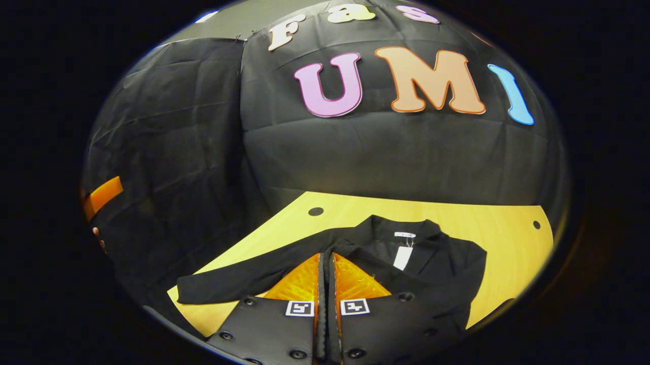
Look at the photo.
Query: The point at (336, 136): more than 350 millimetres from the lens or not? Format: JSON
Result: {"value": true}
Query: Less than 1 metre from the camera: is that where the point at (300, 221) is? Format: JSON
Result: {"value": true}
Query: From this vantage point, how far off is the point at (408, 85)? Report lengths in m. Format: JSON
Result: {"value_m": 0.38}
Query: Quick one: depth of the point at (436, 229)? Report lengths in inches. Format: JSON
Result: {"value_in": 13}
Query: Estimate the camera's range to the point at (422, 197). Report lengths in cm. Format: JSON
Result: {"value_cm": 56}
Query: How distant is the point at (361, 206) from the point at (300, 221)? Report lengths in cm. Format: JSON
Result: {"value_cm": 22}
